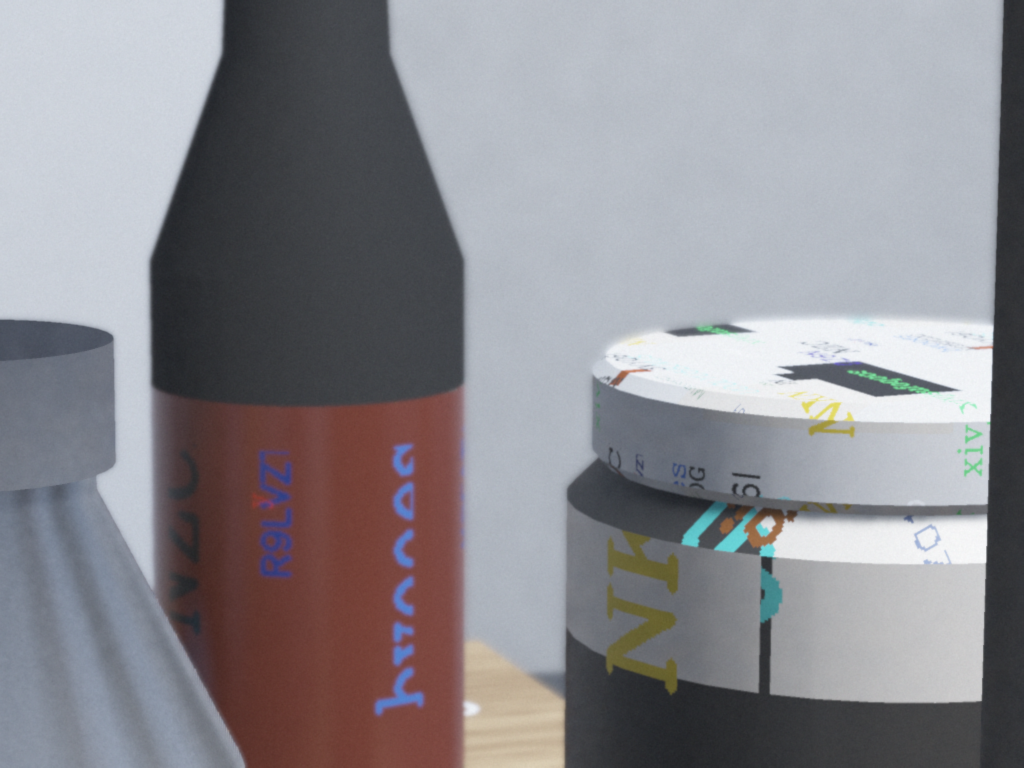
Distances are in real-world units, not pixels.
The vector from the point at (747, 242) to the point at (660, 326) has a length of 0.4 feet.
Depth-wise, of the point at (208, 62) and the point at (747, 242), the nearer is the point at (208, 62).
For the point at (384, 27) versus the point at (542, 0), closer to the camera is the point at (384, 27).
A string stretched from the point at (505, 634) to the point at (208, 62) would measure 7.7 feet.
The point at (505, 634) is at a depth of 10.8 feet.
In this image, the depth of the point at (660, 326) is roughly 10.7 feet.
